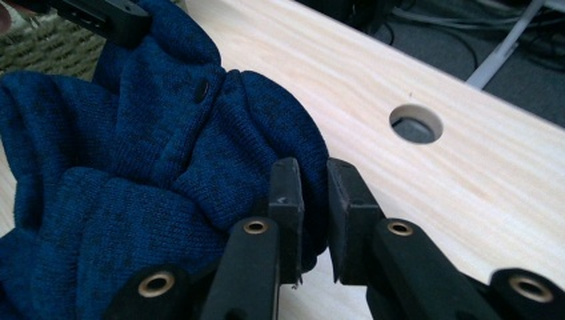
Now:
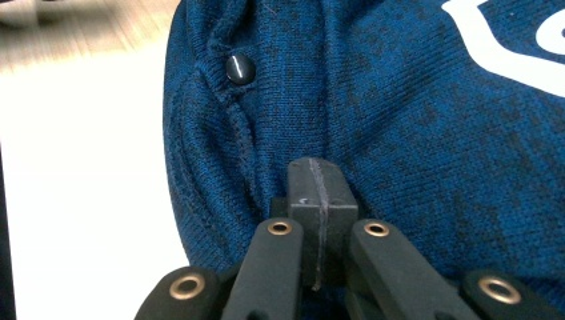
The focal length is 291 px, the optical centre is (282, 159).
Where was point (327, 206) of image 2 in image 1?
moved
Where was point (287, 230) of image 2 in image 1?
on the gripper
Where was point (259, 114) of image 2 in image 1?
moved
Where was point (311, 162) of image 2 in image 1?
moved
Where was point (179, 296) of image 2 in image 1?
on the gripper
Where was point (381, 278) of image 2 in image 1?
on the gripper
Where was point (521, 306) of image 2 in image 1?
on the gripper
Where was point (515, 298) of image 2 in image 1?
on the gripper
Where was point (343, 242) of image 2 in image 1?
on the gripper
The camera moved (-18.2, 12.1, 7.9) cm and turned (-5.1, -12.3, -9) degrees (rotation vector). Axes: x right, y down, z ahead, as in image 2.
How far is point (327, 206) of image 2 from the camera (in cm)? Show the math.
In image 1: it moved, so can't triangulate
Estimated depth: about 7.7 cm
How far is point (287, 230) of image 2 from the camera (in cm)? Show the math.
In image 1: it moves with the camera, so can't triangulate
Estimated depth: about 6.9 cm
